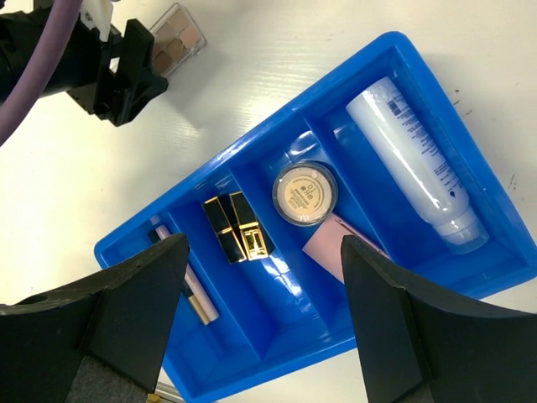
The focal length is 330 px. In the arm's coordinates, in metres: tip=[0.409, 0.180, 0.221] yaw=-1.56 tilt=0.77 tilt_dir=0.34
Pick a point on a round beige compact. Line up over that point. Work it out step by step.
Round beige compact: pixel (304, 192)
Spot straight below the gripper: (326, 193)
Error right in the picture: about -0.021 m
Error up in the picture: about 0.000 m
Picture right, in the arm's axes = (cos(yaw), sin(yaw)) = (cos(-1.56), sin(-1.56)) = (0.011, -1.000)
Picture up, in the arm's axes = (-sin(yaw), cos(yaw)) = (1.000, 0.011)
Move = error right * picture right + error up * picture up = -0.021 * (0.011, -1.000) + 0.000 * (1.000, 0.011) = (0.000, 0.021) m
Target = tip + move = (0.409, 0.180) + (0.000, 0.021) = (0.409, 0.201) m
Distance to move = sqrt(0.000^2 + 0.021^2) = 0.021 m
Already lined up (within 0.02 m)? 0.021 >= 0.02, so no
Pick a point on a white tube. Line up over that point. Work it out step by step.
White tube: pixel (387, 121)
Spot straight below the gripper: (326, 193)
Error right in the picture: about 0.051 m
Error up in the picture: about 0.063 m
Picture right, in the arm's axes = (cos(yaw), sin(yaw)) = (cos(-1.56), sin(-1.56)) = (0.011, -1.000)
Picture up, in the arm's axes = (-sin(yaw), cos(yaw)) = (1.000, 0.011)
Move = error right * picture right + error up * picture up = 0.051 * (0.011, -1.000) + 0.063 * (1.000, 0.011) = (0.064, -0.050) m
Target = tip + move = (0.409, 0.180) + (0.064, -0.050) = (0.473, 0.130) m
Distance to move = sqrt(0.064^2 + (-0.050)^2) = 0.081 m
Already lined up (within 0.02 m)? 0.081 >= 0.02, so no
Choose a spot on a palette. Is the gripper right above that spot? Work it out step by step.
Palette: pixel (179, 39)
Spot straight below the gripper: (326, 193)
Error right in the picture: about -0.167 m
Error up in the picture: about 0.160 m
Picture right, in the arm's axes = (cos(yaw), sin(yaw)) = (cos(-1.56), sin(-1.56)) = (0.011, -1.000)
Picture up, in the arm's axes = (-sin(yaw), cos(yaw)) = (1.000, 0.011)
Move = error right * picture right + error up * picture up = -0.167 * (0.011, -1.000) + 0.160 * (1.000, 0.011) = (0.158, 0.169) m
Target = tip + move = (0.409, 0.180) + (0.158, 0.169) = (0.567, 0.349) m
Distance to move = sqrt(0.158^2 + 0.169^2) = 0.231 m
Lined up (within 0.02 m)? 0.231 >= 0.02, so no
